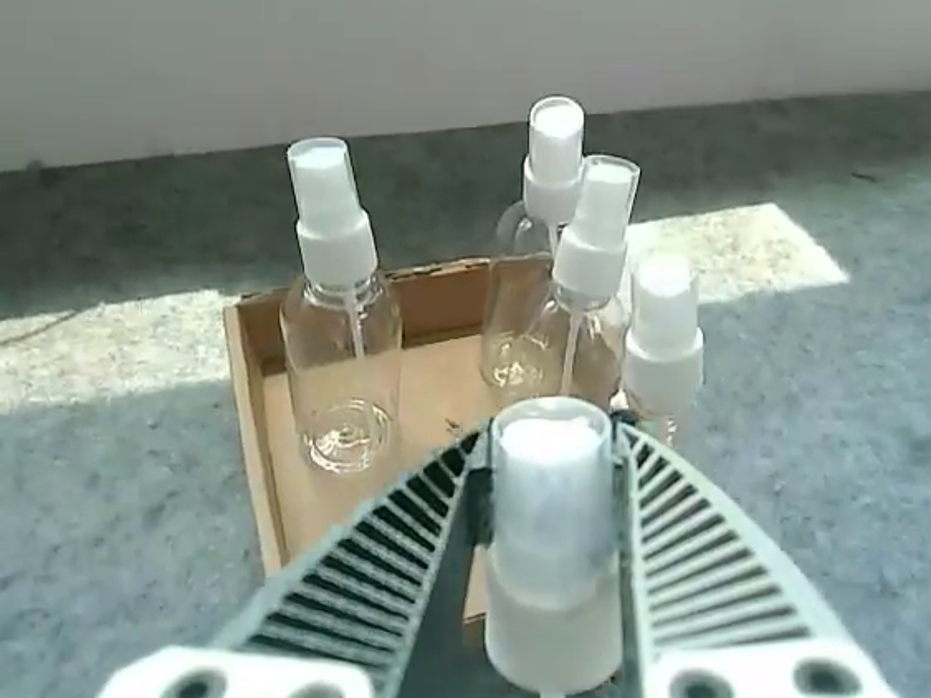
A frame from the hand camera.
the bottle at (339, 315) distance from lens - 24.5 centimetres
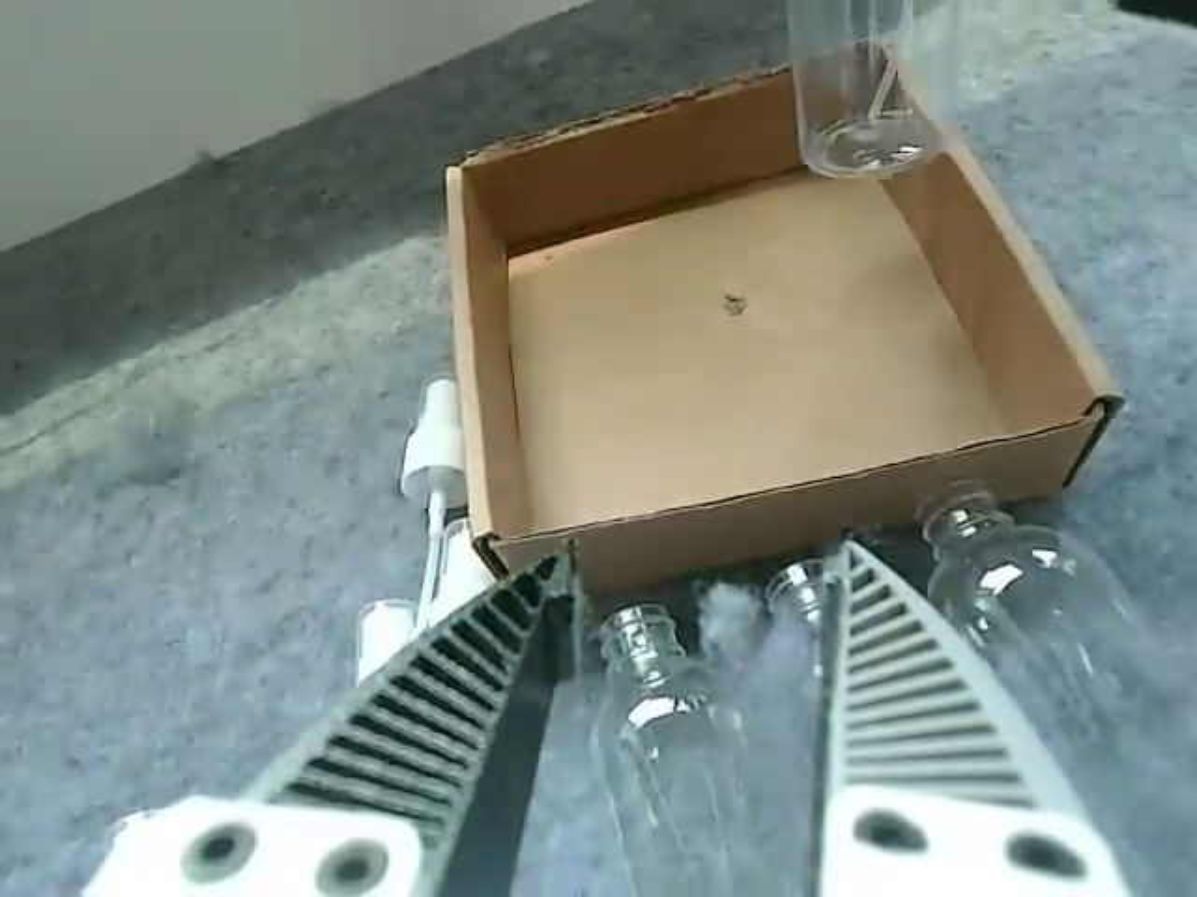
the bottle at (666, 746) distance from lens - 20.9 centimetres
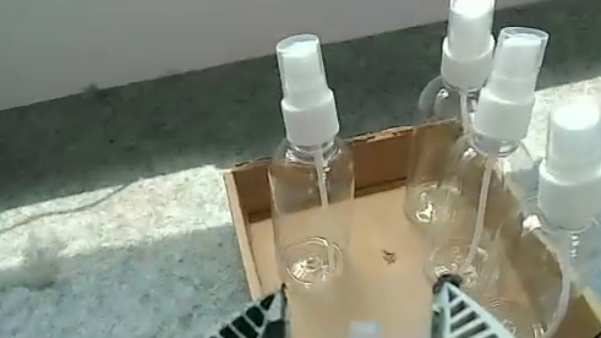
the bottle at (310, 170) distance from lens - 24.8 centimetres
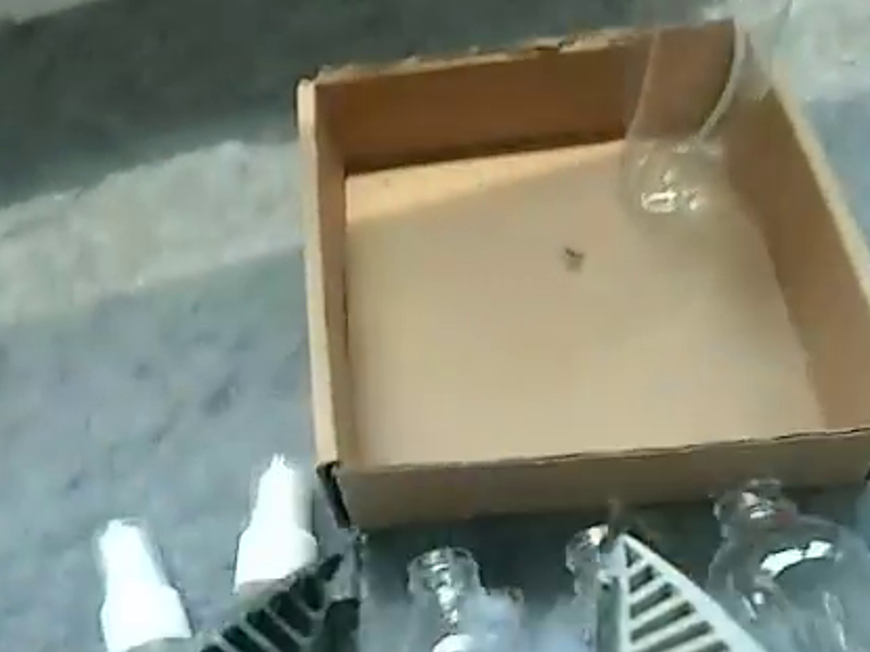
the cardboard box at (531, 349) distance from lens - 29.8 centimetres
